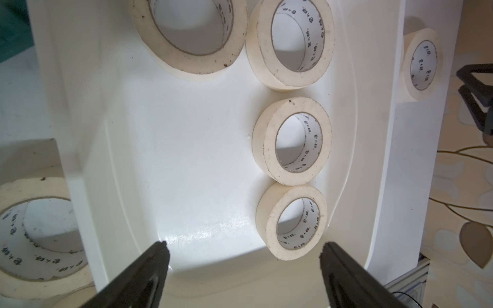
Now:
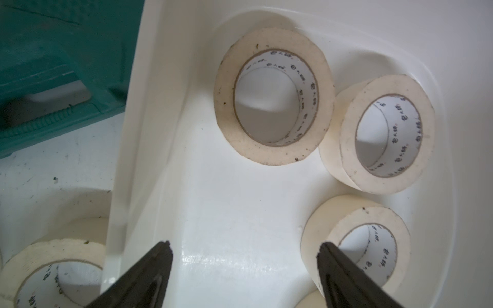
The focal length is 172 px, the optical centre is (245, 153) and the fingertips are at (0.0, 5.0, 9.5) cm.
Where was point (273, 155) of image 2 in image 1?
[204, 64]
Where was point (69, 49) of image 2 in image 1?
out of view
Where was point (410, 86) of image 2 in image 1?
out of view
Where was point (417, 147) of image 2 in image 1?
[322, 42]
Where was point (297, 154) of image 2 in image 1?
[225, 60]
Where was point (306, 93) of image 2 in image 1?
[223, 5]
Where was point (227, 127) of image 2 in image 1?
[152, 41]
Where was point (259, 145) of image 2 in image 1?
[189, 56]
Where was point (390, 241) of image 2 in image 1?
[316, 125]
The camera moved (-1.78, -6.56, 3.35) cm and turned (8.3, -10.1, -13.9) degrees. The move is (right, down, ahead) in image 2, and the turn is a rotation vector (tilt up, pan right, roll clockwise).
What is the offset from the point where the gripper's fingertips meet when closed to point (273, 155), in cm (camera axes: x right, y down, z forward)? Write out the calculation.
Same point in image 1: (204, 64)
Lens distortion: small, but non-square pixels can throw off triangulation
Estimated depth ≈ 16.0 cm
Right of the camera = (x - centre x) · depth / focal length = (273 - 245) · 16.0 / 172 = 2.6 cm
Down from the camera = (y - centre y) · depth / focal length = (155 - 153) · 16.0 / 172 = 0.2 cm
Offset = (right, down, depth) - fingertips = (2.6, 0.2, 16.0) - (0.0, 5.0, 9.5) = (2.6, -4.8, 6.5) cm
Between the fingers? no
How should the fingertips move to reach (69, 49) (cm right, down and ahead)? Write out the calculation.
Same point in image 1: out of view, so can't triangulate
Estimated depth ≈ 11.6 cm
Right of the camera ≈ -11.9 cm
Down from the camera ≈ -6.5 cm
Offset = (right, down, depth) - fingertips = (-11.9, -6.5, 11.6) - (0.0, 5.0, 9.5) = (-11.9, -11.5, 2.1) cm
Between the fingers? no
